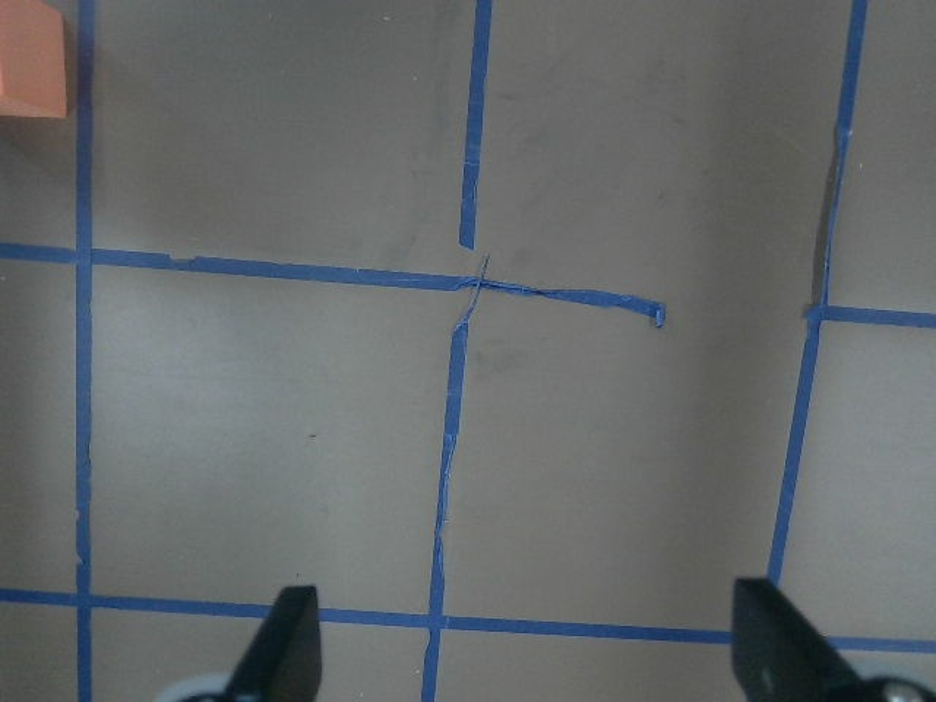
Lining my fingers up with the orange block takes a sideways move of 10.4 inches to the left.
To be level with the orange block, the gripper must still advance 9.6 inches.
